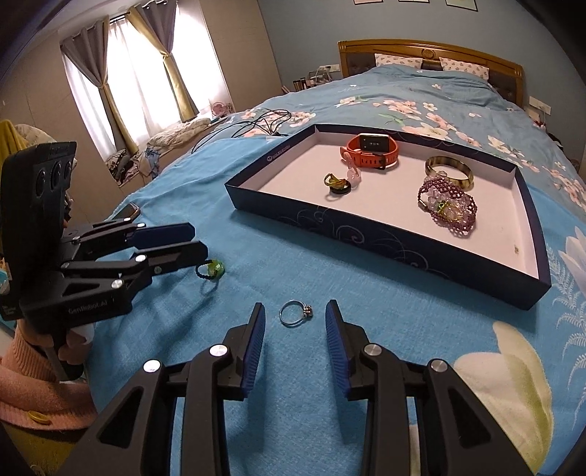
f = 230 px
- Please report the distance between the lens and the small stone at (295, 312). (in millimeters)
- about 144 millimetres
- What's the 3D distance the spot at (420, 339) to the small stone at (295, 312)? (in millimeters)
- about 82 millimetres
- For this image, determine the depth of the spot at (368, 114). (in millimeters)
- about 493 millimetres
